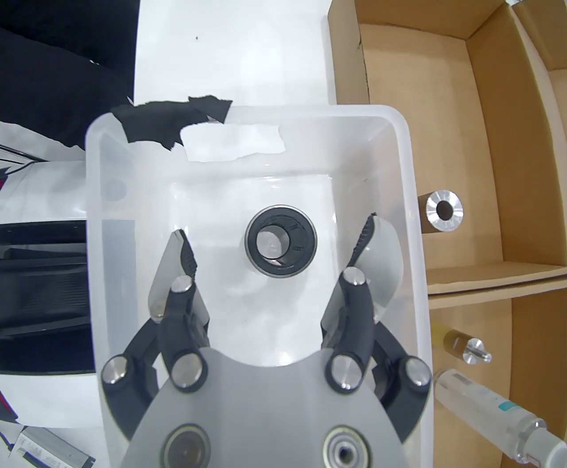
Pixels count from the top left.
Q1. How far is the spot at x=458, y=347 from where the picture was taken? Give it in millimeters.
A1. Its depth is about 183 millimeters.

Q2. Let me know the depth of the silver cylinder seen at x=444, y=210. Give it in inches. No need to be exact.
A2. The depth is 7 inches.

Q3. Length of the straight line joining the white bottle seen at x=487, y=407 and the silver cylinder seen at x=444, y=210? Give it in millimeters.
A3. Close to 178 millimeters.

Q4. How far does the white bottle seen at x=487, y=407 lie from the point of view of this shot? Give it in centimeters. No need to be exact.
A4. Close to 16 centimeters.

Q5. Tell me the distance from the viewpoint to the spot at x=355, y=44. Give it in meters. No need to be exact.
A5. Somewhere near 0.18 meters.

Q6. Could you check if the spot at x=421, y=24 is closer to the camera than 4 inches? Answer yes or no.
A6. No.

